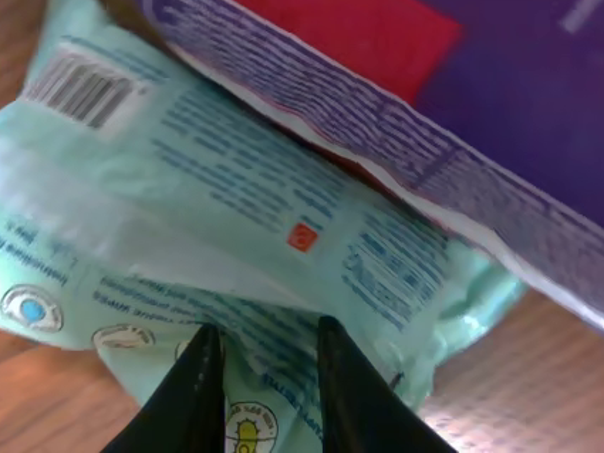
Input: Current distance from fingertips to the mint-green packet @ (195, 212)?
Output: roughly 34 millimeters
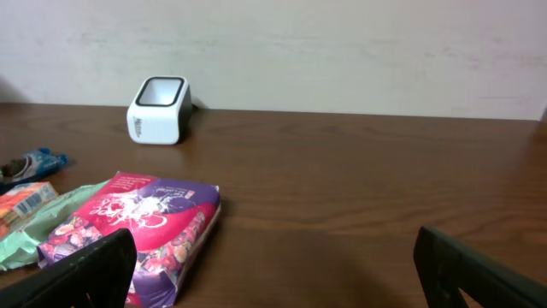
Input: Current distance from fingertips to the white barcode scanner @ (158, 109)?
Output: roughly 413 millimeters
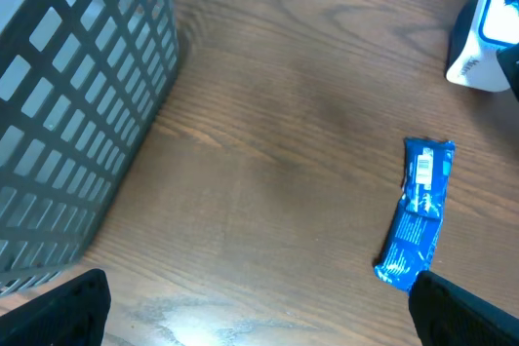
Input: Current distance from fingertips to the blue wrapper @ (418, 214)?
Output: roughly 341 millimeters
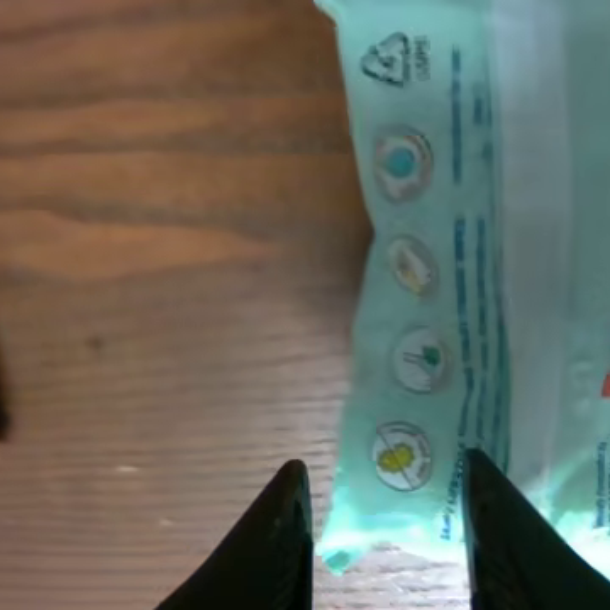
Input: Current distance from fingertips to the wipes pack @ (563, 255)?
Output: roughly 55 millimeters
